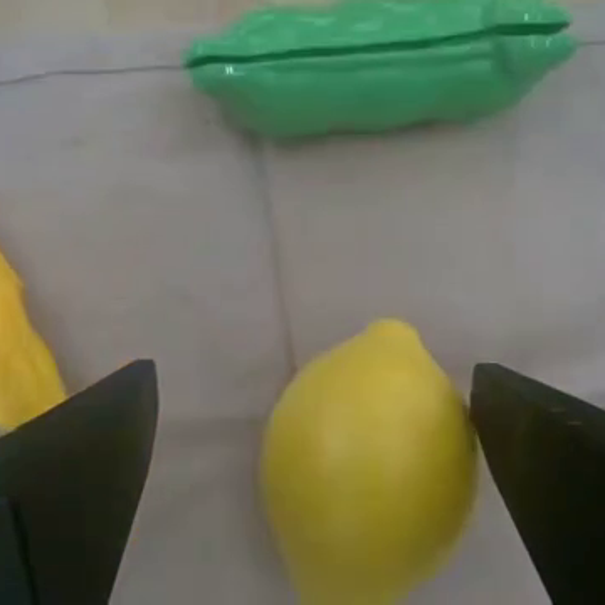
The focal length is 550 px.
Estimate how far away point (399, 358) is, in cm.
10.7
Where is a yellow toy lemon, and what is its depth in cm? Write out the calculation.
Position in the image: (368, 439)
Endpoints: (267, 509), (472, 427)
Span in pixels = √((472 - 267)² + (509 - 427)²) = 221 px
Actual span ≈ 4.3 cm
Depth = focal length × actual span / span in pixels = 550 × 4.3 / 221 = 10.7 cm
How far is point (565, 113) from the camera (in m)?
0.159
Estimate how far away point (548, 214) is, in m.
0.152
